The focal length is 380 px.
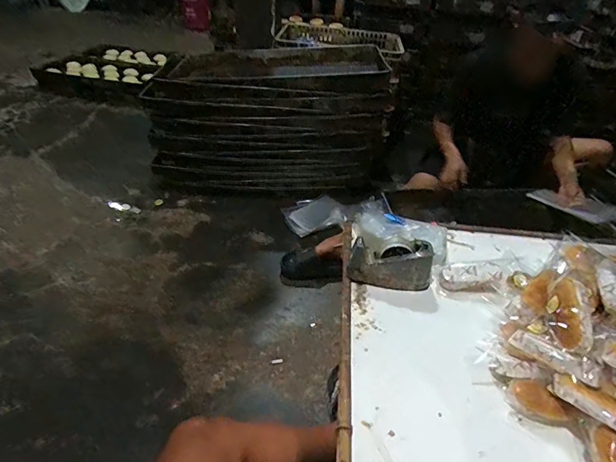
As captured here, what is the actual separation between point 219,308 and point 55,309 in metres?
0.688

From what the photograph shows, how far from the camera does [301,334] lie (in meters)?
1.173

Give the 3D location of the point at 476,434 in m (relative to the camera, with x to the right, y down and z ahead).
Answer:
(0.310, 0.374, 0.693)

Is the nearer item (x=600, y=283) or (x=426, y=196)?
(x=600, y=283)

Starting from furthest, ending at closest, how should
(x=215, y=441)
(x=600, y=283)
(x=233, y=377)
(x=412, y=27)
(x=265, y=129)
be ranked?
(x=412, y=27) > (x=265, y=129) > (x=233, y=377) > (x=600, y=283) > (x=215, y=441)

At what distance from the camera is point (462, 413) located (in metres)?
0.722

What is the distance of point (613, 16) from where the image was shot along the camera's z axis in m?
1.599

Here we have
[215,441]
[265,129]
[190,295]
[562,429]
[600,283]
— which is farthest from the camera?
[265,129]

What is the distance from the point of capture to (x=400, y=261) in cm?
92.4

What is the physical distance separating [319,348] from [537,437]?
578mm

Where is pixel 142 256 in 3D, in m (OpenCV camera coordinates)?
(-0.687, 0.108, 1.564)

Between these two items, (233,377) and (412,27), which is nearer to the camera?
(233,377)

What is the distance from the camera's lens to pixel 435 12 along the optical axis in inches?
83.06

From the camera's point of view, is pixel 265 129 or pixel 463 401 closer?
pixel 463 401

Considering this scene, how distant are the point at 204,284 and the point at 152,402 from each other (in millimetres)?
455

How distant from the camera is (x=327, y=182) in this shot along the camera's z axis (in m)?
1.827

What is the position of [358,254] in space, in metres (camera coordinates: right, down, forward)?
(0.128, 0.058, 0.949)

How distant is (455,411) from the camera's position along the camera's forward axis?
28.58 inches

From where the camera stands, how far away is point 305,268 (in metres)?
1.371

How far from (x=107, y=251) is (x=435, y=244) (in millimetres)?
1373

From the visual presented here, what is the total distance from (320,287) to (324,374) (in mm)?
338

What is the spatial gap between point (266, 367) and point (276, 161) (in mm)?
957

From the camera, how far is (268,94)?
1481 mm
